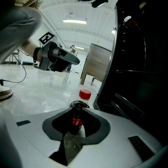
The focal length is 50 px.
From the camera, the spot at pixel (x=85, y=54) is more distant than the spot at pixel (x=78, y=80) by 452 cm.
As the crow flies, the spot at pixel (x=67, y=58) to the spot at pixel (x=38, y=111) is 25 cm.
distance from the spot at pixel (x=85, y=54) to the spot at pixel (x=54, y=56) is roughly 664 cm
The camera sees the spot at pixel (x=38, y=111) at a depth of 14 cm.
